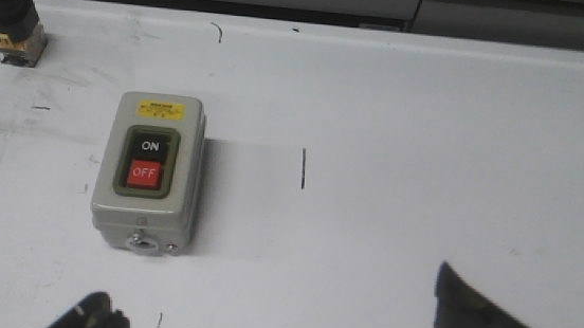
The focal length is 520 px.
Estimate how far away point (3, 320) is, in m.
0.314
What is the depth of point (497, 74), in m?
0.463
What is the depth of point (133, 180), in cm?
31.2
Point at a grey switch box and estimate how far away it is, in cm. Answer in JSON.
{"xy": [145, 196], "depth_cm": 30.7}
